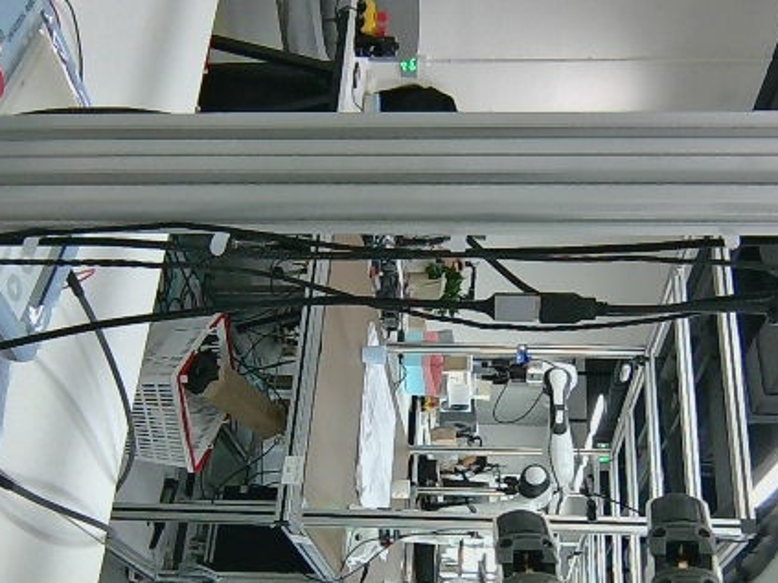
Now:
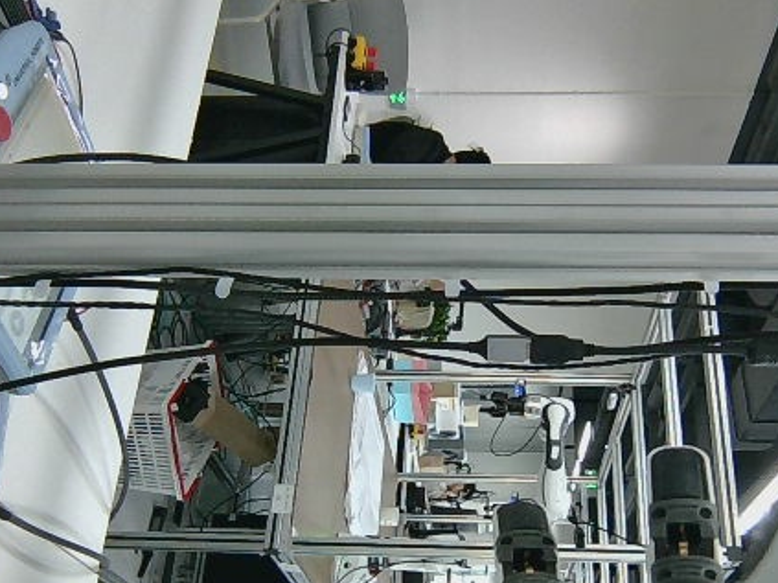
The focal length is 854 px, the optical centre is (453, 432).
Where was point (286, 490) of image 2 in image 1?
[296, 461]
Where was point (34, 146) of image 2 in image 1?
[29, 103]
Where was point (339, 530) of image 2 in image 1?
[350, 502]
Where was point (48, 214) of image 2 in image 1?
[36, 166]
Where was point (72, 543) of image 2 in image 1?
[78, 513]
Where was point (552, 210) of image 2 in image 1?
[564, 160]
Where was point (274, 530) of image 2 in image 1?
[285, 502]
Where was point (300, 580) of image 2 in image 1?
[311, 552]
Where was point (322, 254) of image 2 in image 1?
[322, 208]
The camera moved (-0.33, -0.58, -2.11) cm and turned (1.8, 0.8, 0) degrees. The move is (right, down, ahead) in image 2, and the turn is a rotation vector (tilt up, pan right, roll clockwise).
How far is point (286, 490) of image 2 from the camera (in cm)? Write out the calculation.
In image 1: (296, 461)
Lens distortion: small
With the camera's turn undone = (296, 461) rotated by (-1.8, -0.8, 0) degrees = (283, 488)
Shift in x = 283 − 286 = -3 px, too small to triangulate
Estimated depth ≈ 224.8 cm
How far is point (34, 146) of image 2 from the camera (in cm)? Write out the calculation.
In image 1: (29, 103)
Lens distortion: small
With the camera's turn undone = (29, 103) rotated by (-1.8, -0.8, 0) degrees = (19, 131)
Shift in x = 19 − 34 = -15 px
Pixels from centre = 19 − 453 = -434 px
Depth = (focal length × move right − pixels from centre × move ahead) ÷ shift = (854 × (-0.33) − (-434) × (-2.11)) ÷ (-15) = (-281.82 − 915.74) ÷ (-15) = -1197.56 ÷ (-15) = 79.8 cm
